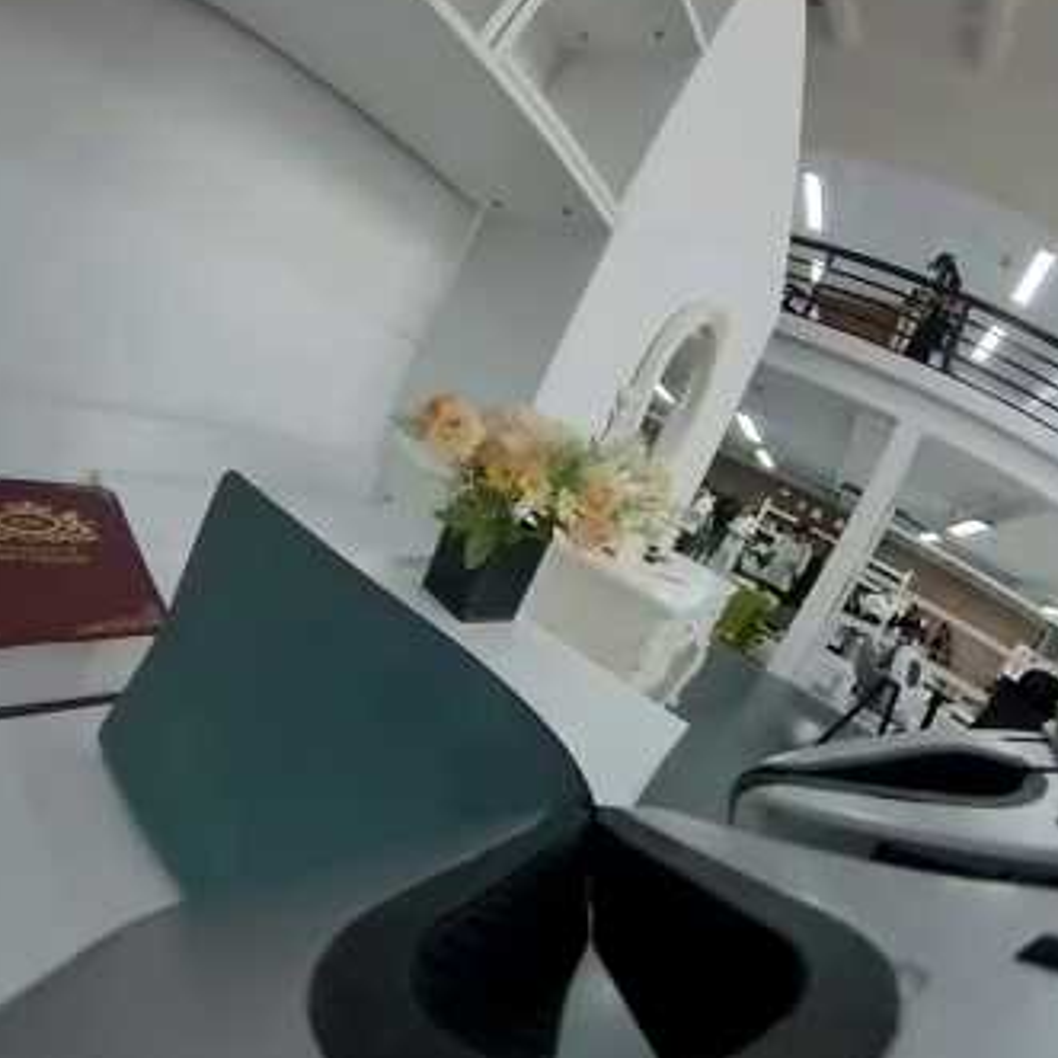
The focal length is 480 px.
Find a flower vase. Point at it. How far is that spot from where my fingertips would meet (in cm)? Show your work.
Where the fingertips would meet: pixel (618, 792), depth: about 11.0 cm
Flower vase: pixel (493, 589), depth: about 54.0 cm
Ahead = object depth - fingertip depth = 54.0 - 11.0 = 43.0 cm
Right of the fingertips: about -11.2 cm
Down from the fingertips: about -3.2 cm
Distance = sqrt(ahead^2 + right^2 + down^2) = sqrt(43.0^2 + (-11.2)^2 + (-3.2)^2) = 44.5 cm
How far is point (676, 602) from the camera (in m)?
1.15
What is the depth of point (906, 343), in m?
3.52
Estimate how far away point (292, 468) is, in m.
0.61
